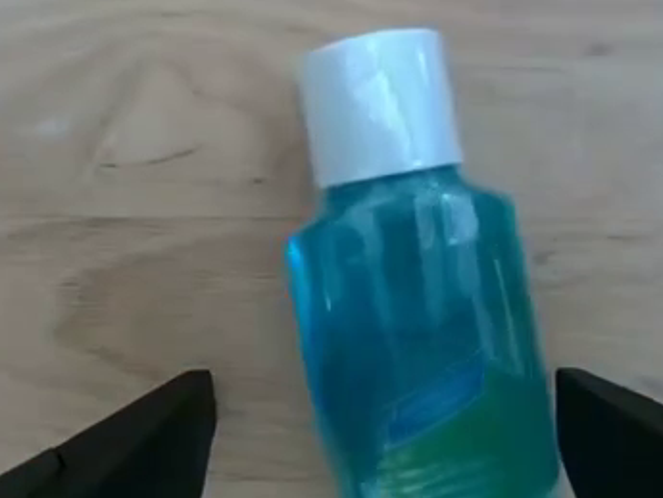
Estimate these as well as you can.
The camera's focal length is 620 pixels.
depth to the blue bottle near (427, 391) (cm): 9.0
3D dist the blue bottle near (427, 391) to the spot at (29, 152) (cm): 7.8
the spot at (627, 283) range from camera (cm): 11.6
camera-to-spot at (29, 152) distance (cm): 10.8
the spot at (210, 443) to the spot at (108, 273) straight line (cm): 3.5
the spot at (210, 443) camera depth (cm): 10.5
